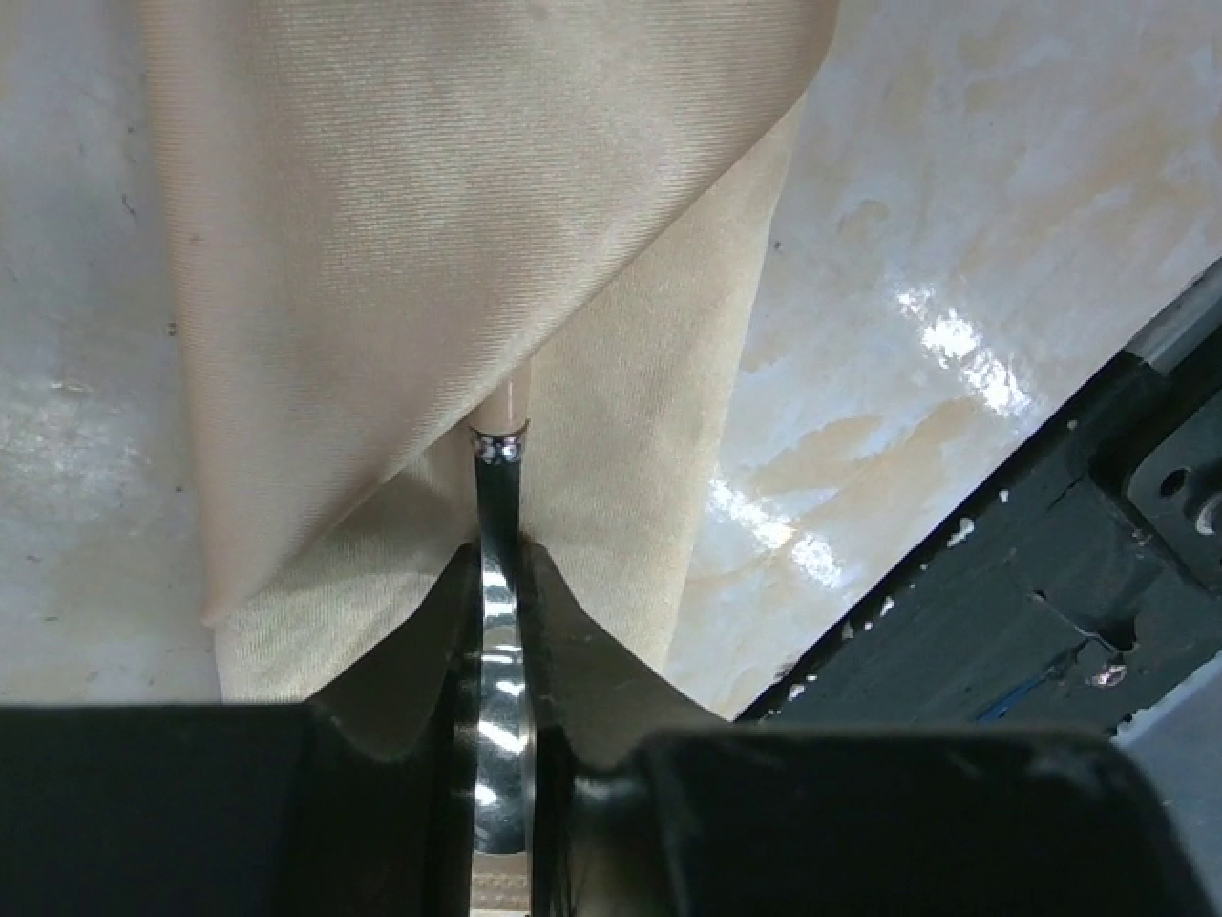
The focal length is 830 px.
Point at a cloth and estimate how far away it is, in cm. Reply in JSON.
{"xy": [472, 180], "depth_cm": 11.5}
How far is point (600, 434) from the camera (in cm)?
14.8
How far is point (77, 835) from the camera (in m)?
0.03
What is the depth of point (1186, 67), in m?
0.14
